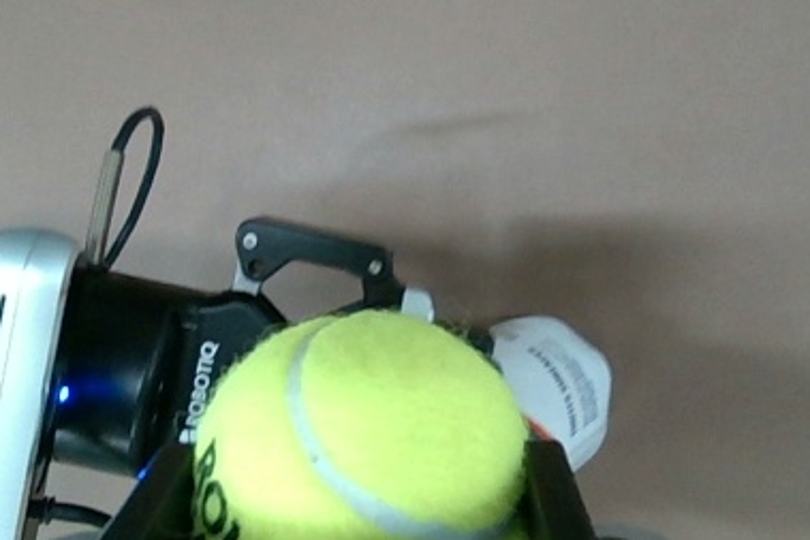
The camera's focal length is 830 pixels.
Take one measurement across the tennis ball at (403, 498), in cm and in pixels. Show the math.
Physical size ≈ 5.3 cm
Edges: (195, 498), (518, 498)
Apparent size = 518 - 195 = 323 px
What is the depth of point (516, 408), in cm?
15.1
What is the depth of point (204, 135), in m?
0.522
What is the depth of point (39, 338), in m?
0.241
